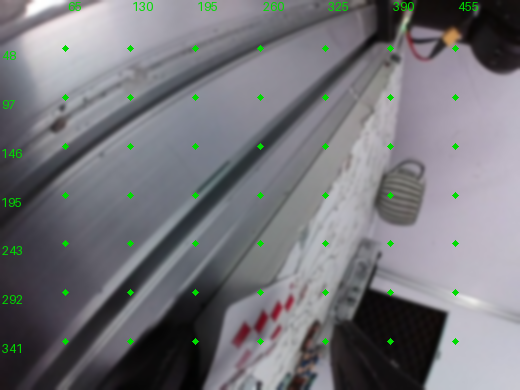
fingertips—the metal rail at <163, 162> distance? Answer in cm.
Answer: Roughly 7.6 cm.
